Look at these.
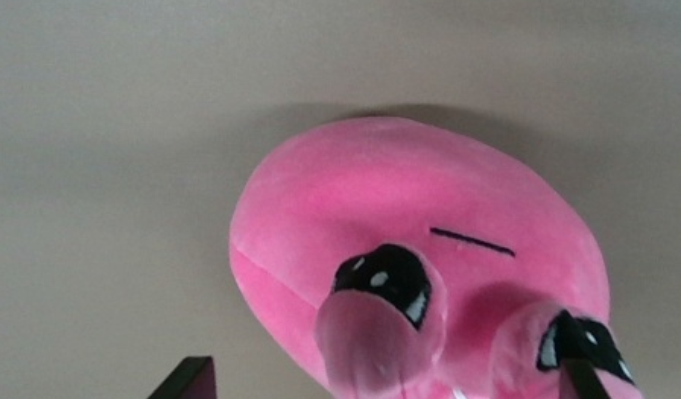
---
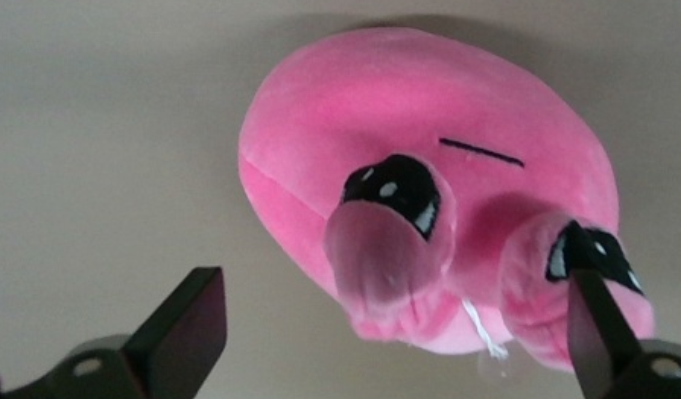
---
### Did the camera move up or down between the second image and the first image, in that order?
up

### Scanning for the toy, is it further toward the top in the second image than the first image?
yes

